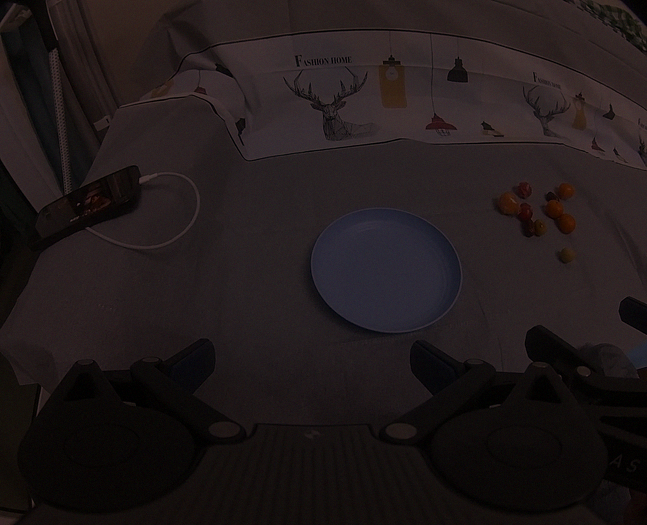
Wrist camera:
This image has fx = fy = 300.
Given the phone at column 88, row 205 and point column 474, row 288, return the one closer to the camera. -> The phone at column 88, row 205
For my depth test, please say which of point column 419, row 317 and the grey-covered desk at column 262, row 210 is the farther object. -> The grey-covered desk at column 262, row 210
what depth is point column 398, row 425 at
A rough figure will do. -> 6 centimetres
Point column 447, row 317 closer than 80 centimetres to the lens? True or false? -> True
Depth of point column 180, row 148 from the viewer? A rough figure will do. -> 37 centimetres
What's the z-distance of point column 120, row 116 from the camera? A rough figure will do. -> 41 centimetres
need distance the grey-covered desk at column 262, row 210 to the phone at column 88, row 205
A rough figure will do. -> 27 centimetres
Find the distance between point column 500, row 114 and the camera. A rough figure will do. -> 59 centimetres
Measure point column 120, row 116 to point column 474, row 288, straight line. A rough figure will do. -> 65 centimetres
